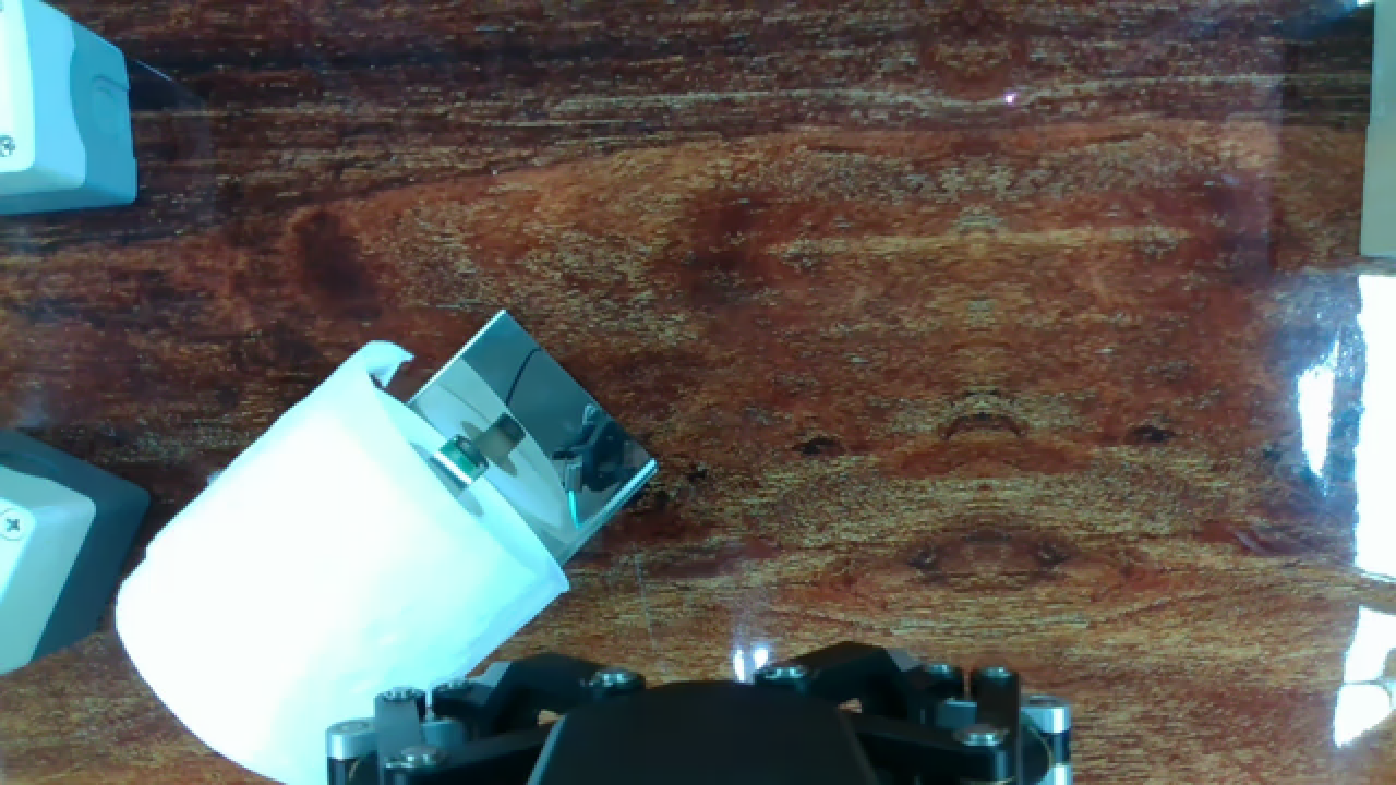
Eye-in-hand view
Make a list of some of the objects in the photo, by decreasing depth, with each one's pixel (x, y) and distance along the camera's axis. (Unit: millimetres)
- metal toilet paper holder: [502, 402], 438 mm
- white toilet paper roll: [326, 570], 323 mm

